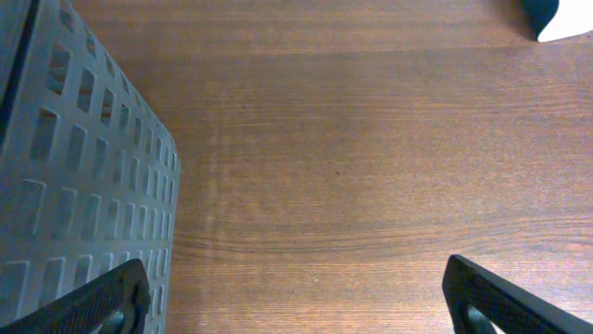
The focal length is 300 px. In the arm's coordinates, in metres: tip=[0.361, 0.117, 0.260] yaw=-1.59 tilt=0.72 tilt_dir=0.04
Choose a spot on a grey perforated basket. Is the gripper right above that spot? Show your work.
Grey perforated basket: pixel (75, 186)
Spot straight below the gripper: (307, 256)
Offset right in the image ≈ -0.129 m
Offset up in the image ≈ 0.041 m
Image right, in the arm's axes = (cos(yaw), sin(yaw)) = (cos(-1.59), sin(-1.59)) = (-0.019, -1.000)
Image up, in the arm's axes = (-sin(yaw), cos(yaw)) = (1.000, -0.019)
Move = offset right * image right + offset up * image up = -0.129 * (-0.019, -1.000) + 0.041 * (1.000, -0.019) = (0.043, 0.128) m
New position = tip + move = (0.361, 0.117) + (0.043, 0.128) = (0.404, 0.245) m
Length of the move = sqrt(0.043^2 + 0.128^2) = 0.135 m
Lined up (within 0.02 m)? 0.135 >= 0.02, so no
